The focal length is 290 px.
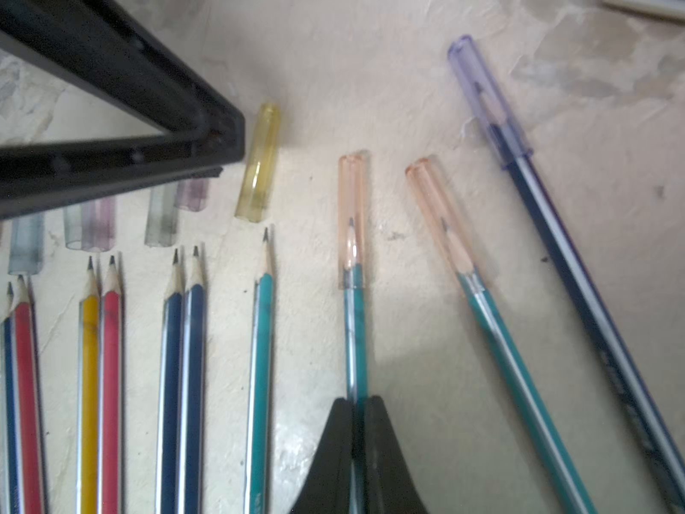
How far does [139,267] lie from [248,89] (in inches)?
3.65

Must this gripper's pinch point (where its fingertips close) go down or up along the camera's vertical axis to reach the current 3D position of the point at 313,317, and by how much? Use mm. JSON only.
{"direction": "up", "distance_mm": 28}

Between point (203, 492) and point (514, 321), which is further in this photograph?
point (203, 492)

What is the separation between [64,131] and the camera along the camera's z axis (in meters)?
0.171

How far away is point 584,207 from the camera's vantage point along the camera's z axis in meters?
0.091

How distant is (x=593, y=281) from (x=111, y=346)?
0.623 feet

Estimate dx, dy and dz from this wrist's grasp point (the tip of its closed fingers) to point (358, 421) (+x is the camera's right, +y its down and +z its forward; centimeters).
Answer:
(0.0, 0.2, 0.2)

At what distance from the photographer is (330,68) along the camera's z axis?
12.6 centimetres

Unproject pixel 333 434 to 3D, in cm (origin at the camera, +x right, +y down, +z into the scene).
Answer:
(-0.2, 4.4, 7.7)

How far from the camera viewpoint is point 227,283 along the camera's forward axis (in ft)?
0.413

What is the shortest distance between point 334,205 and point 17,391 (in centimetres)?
16.9

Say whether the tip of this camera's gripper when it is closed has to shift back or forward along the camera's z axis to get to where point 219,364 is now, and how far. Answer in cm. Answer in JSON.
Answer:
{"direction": "forward", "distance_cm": 2.6}

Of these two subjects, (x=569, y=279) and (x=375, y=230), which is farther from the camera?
(x=375, y=230)

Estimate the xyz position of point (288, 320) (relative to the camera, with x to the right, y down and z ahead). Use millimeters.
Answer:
(-21, 23, 116)

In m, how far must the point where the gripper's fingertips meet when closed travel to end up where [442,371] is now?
0.031

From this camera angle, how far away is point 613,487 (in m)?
0.080

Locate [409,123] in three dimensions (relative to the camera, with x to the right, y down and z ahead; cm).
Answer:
(2.6, -4.9, 11.2)

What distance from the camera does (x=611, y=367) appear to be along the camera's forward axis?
80mm

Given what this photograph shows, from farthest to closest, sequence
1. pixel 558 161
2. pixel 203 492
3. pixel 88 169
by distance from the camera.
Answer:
pixel 203 492, pixel 558 161, pixel 88 169

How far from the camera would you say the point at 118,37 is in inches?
3.08

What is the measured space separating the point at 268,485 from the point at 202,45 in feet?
0.617

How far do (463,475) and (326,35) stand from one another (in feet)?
0.552

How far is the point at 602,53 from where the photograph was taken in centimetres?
9.5

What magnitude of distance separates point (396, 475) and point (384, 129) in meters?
0.106

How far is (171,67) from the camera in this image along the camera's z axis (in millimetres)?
88

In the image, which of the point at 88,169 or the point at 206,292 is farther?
the point at 206,292

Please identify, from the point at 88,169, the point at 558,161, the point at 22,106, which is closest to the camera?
the point at 88,169
